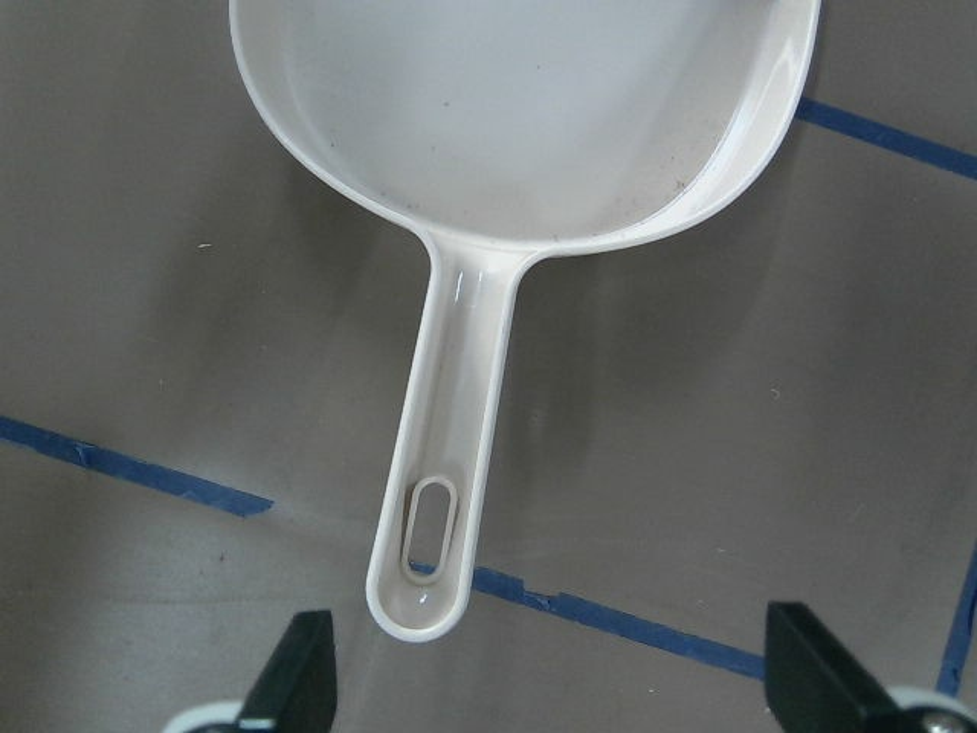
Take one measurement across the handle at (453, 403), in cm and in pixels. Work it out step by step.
Actual size ≈ 12.7 cm
Opposite edges: (412, 640), (480, 249)
Apparent size = sqrt((480 - 412)^2 + (640 - 249)^2) = 397 px
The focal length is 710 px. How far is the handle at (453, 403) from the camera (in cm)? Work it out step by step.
Depth = focal length * actual size / apparent size = 710 * 12.7 / 397 = 22.7 cm
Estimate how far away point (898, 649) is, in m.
0.308
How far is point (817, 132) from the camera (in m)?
0.313
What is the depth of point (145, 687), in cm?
29.8
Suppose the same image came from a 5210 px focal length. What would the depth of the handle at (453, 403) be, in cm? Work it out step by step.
Depth = focal length * actual size / apparent size = 5210 * 12.7 / 397 = 166.7 cm
